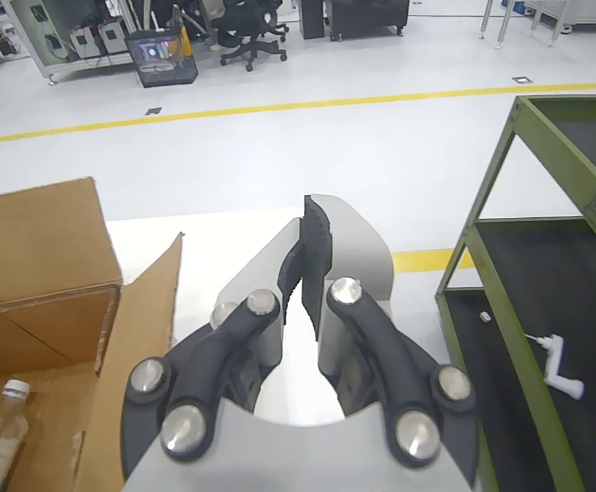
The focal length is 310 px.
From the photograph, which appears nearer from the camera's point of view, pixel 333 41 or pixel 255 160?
pixel 255 160

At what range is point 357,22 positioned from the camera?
2813 millimetres

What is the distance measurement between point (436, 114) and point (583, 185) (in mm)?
1807

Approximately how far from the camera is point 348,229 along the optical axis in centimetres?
10.6

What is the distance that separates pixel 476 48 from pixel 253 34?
2.04 meters

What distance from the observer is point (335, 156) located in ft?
5.73

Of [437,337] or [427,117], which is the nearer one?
[437,337]

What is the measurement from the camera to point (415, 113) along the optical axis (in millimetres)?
1955

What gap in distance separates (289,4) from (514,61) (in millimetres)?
2882

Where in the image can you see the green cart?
(487, 201)

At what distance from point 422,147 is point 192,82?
209.2cm

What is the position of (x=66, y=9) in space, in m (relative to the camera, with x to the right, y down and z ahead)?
(-2.229, -2.255, 2.722)

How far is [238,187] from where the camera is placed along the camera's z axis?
1668mm

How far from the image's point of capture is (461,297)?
0.99 metres

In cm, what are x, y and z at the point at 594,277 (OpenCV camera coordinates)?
(66.6, 7.4, 65.0)

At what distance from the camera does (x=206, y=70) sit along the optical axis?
9.168 feet

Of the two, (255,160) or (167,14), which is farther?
(167,14)

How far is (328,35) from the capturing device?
309.0 cm
